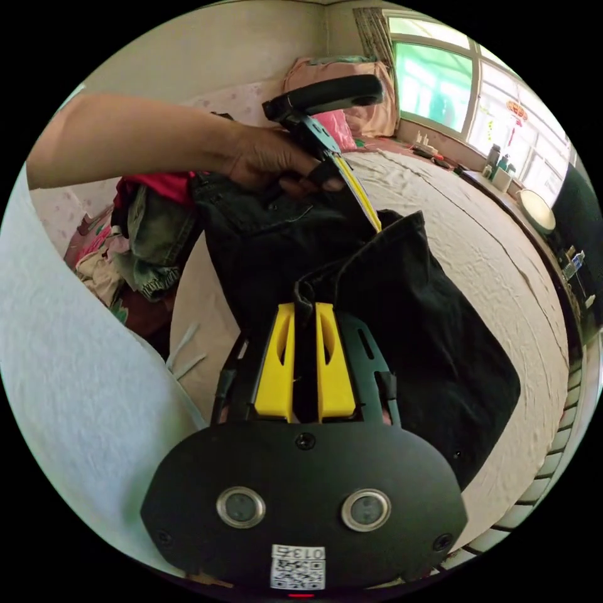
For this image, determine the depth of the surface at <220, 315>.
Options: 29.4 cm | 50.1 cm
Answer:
29.4 cm
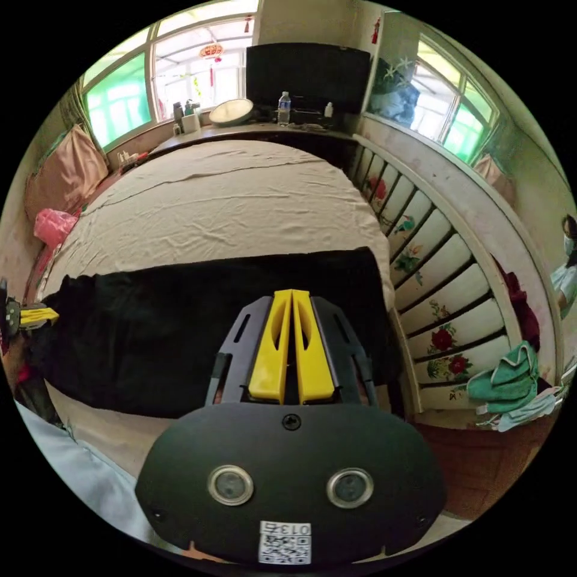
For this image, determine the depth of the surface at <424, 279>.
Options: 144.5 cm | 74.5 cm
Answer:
74.5 cm
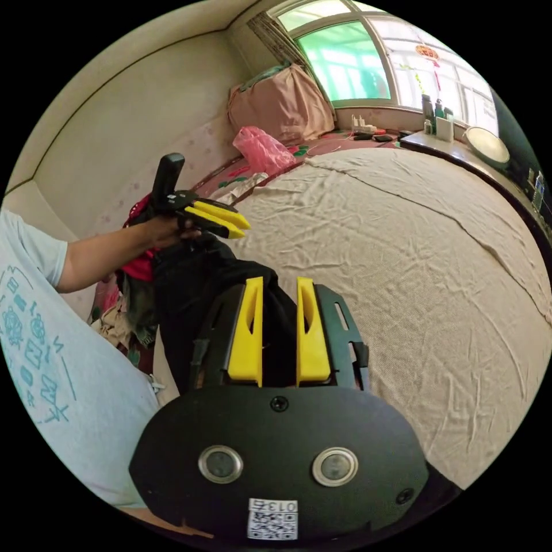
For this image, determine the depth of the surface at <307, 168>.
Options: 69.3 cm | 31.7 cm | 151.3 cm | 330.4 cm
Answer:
69.3 cm
